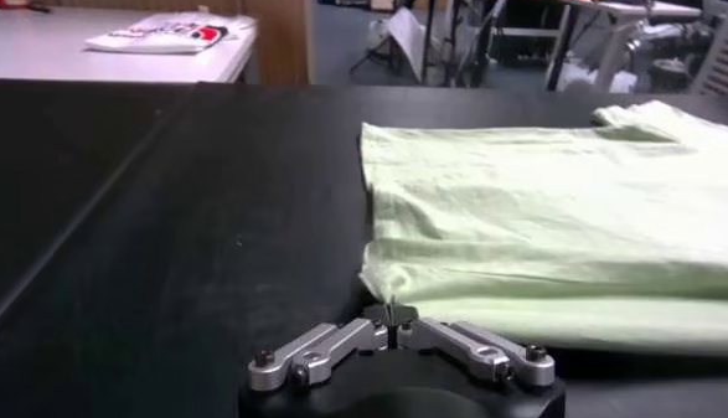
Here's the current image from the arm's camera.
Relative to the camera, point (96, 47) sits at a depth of 73.6 cm.
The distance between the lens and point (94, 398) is 20.5 cm.
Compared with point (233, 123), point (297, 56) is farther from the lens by 54.9 cm.
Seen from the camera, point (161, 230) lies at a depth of 32.2 cm.
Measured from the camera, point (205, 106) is 53.5 cm away.
